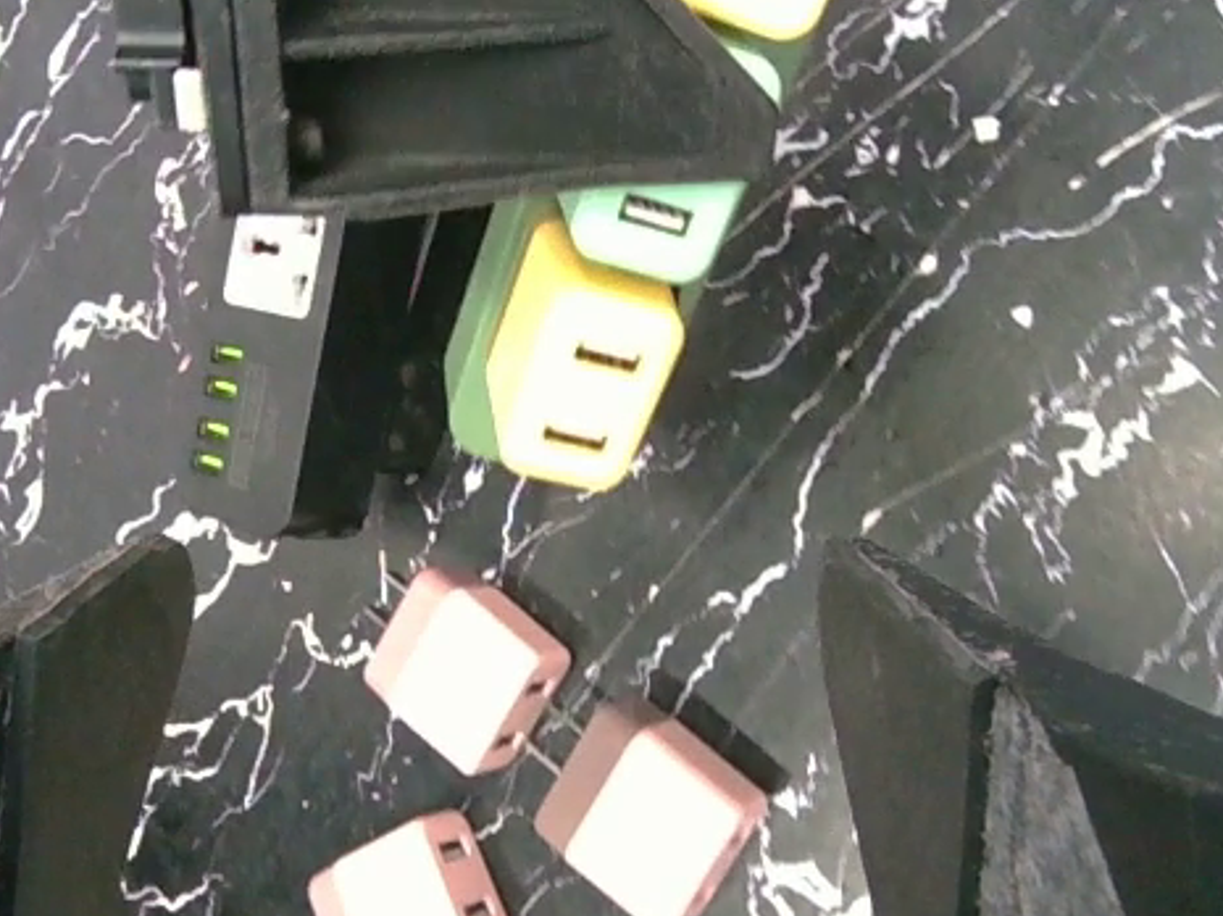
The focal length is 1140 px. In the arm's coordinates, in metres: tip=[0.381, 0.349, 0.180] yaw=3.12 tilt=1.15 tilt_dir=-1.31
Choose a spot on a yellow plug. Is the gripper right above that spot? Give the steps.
Yellow plug: pixel (590, 335)
Where the gripper would land: (865, 601)
Error right in the image ≈ -0.011 m
Error up in the image ≈ 0.043 m
Image right, in the arm's axes = (cos(yaw), sin(yaw)) = (cos(3.12), sin(3.12)) = (-1.000, 0.022)
Image up, in the arm's axes = (-sin(yaw), cos(yaw)) = (-0.022, -1.000)
Move = error right × image right + error up × image up = -0.011 × (-1.000, 0.022) + 0.043 × (-0.022, -1.000) = (0.010, -0.043) m
New position = tip + move = (0.381, 0.349) + (0.010, -0.043) = (0.391, 0.306) m
Distance to move = √(0.010² + (-0.043)²) = 0.044 m
Lined up (within 0.02 m)? 0.044 ≥ 0.02, so no
